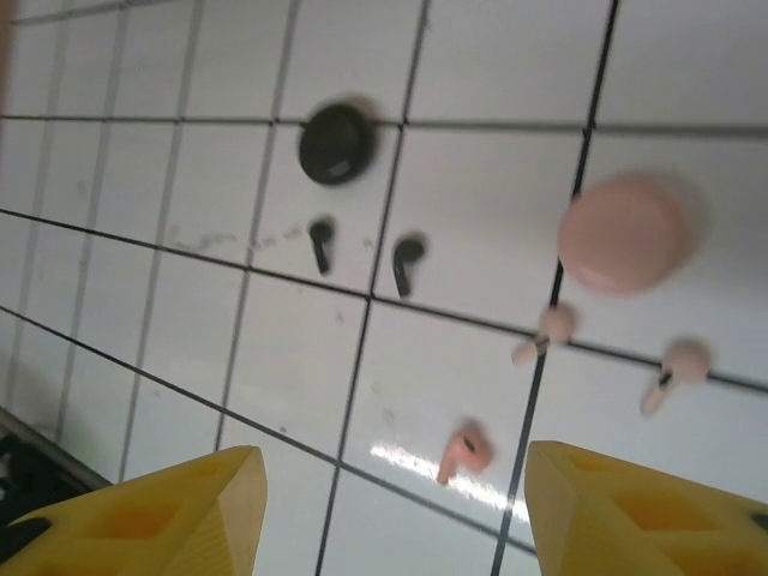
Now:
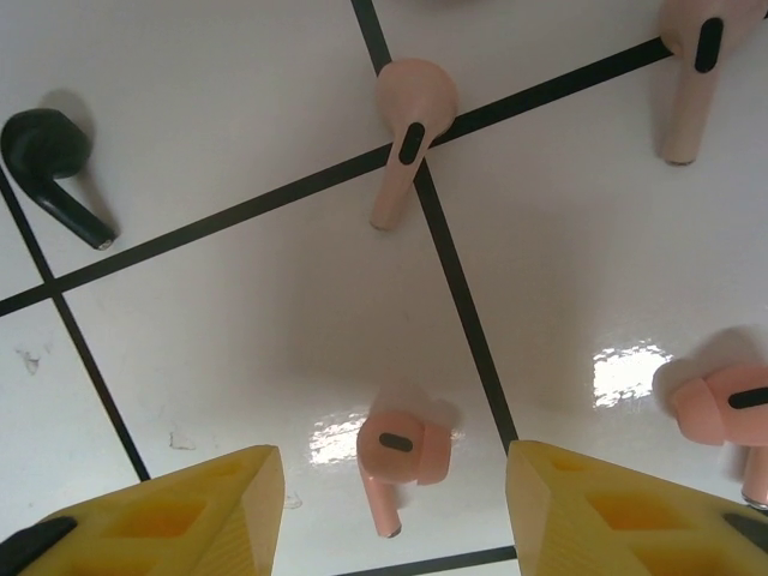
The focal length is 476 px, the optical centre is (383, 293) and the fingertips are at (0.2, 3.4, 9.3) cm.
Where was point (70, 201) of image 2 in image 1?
[403, 273]
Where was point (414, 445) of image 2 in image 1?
[474, 450]
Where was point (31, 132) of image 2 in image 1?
[407, 244]
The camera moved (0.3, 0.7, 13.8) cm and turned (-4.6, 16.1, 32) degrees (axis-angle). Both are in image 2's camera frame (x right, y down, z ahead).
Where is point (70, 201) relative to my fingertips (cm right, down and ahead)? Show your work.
Match in image 1: (403, 273)
Lens distortion: small
With the camera's turn undone = (403, 273) rotated by (4.6, -16.1, -32) degrees = (249, 265)
Disparity in x = 249 - 70 = 179 px
Pixels from centre = 249 - 383 = -134 px
Depth = (focal length × move right - pixels from centre × move ahead) / disparity = (476 × 0.3 - (-134) × 13.8) / 179 = (142.8 - (-1849.2)) / 179 = 1992 / 179 = 11.1 cm
Right of the camera = (x - centre x) × depth / focal length = (70 - 383) × 11.1 / 476 = -7.3 cm
Down from the camera = (y - centre y) × depth / focal length = (201 - 293) × 11.1 / 476 = -2.1 cm
Offset = (right, down, depth) - fingertips = (-7.3, -2.1, 11.1) - (0.2, 3.4, 9.3) = (-7.5, -5.5, 1.8) cm
Between the fingers? no
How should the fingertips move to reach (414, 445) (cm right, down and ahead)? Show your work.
Match in image 1: (474, 450)
Lens distortion: small
With the camera's turn undone = (474, 450) rotated by (4.6, -16.1, -32) degrees = (401, 373)
Disparity in y = 373 - 445 = -72 px
Pixels from centre = 373 - 293 = 80 px
Depth = (focal length × move down - pixels from centre × move ahead) / disparity = (476 × 0.7 - 80 × 13.8) / (-72) = (333.2 - 1104) / (-72) = -770.8 / (-72) = 10.7 cm
Right of the camera = (x - centre x) × depth / focal length = (414 - 383) × 10.7 / 476 = 0.7 cm
Down from the camera = (y - centre y) × depth / focal length = (445 - 293) × 10.7 / 476 = 3.4 cm
Offset = (right, down, depth) - fingertips = (0.7, 3.4, 10.7) - (0.2, 3.4, 9.3) = (0.5, 0.0, 1.4) cm
Between the fingers? maybe
